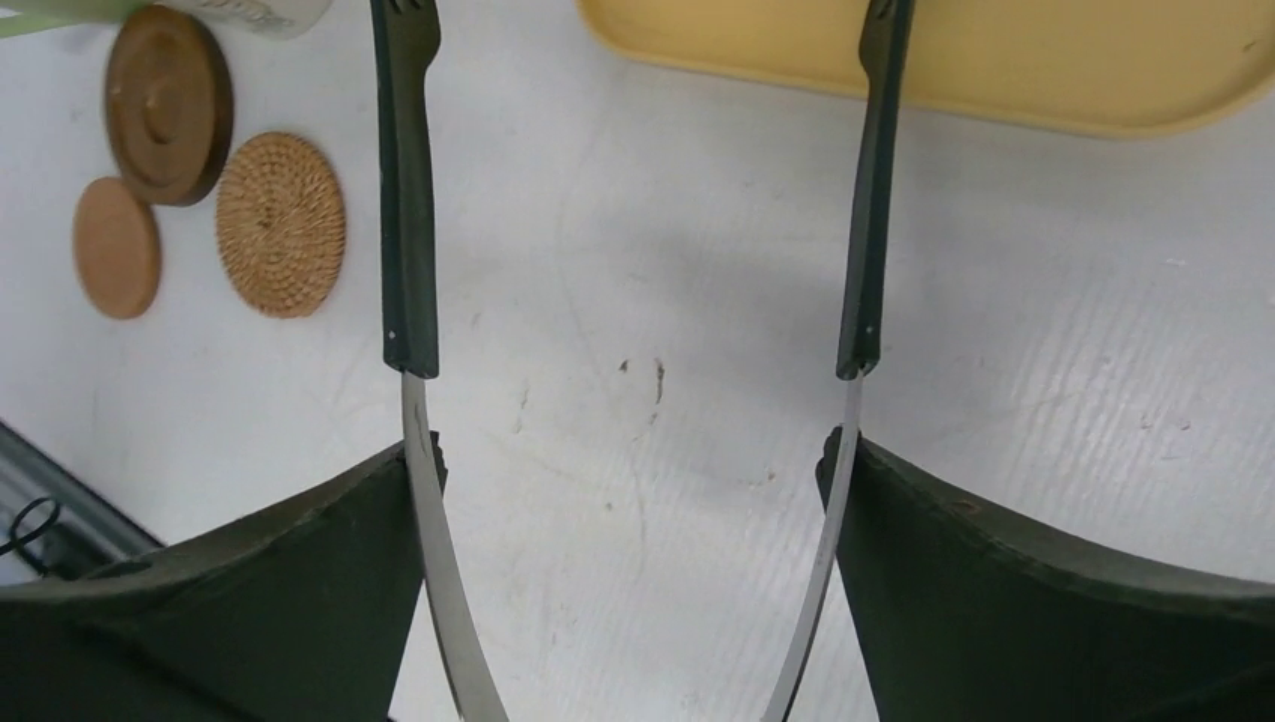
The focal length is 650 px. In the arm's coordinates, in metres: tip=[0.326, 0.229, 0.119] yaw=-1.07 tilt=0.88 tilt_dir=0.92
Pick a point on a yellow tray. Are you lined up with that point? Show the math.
Yellow tray: pixel (1117, 68)
Spot straight below the gripper: (758, 391)
Error right in the picture ≈ 0.104 m
Error up in the picture ≈ 0.099 m
Picture right, in the arm's axes = (cos(yaw), sin(yaw)) = (cos(-1.07), sin(-1.07)) = (0.480, -0.877)
Picture up, in the arm's axes = (-sin(yaw), cos(yaw)) = (0.877, 0.480)
Move = error right × picture right + error up × picture up = 0.104 × (0.480, -0.877) + 0.099 × (0.877, 0.480) = (0.137, -0.044) m
Goal = tip + move = (0.326, 0.229) + (0.137, -0.044) = (0.463, 0.185) m
Distance to move = √(0.137² + (-0.044)²) = 0.144 m
Lined up (within 0.02 m)? 0.144 ≥ 0.02, so no
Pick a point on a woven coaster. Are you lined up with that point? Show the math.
Woven coaster: pixel (280, 209)
Spot straight below the gripper: (758, 391)
Error right in the picture ≈ -0.255 m
Error up in the picture ≈ 0.082 m
Picture right, in the arm's axes = (cos(yaw), sin(yaw)) = (cos(-1.07), sin(-1.07)) = (0.480, -0.877)
Picture up, in the arm's axes = (-sin(yaw), cos(yaw)) = (0.877, 0.480)
Move = error right × picture right + error up × picture up = -0.255 × (0.480, -0.877) + 0.082 × (0.877, 0.480) = (-0.050, 0.263) m
Goal = tip + move = (0.326, 0.229) + (-0.050, 0.263) = (0.276, 0.492) m
Distance to move = √((-0.050)² + 0.263²) = 0.268 m
Lined up (within 0.02 m)? 0.268 ≥ 0.02, so no
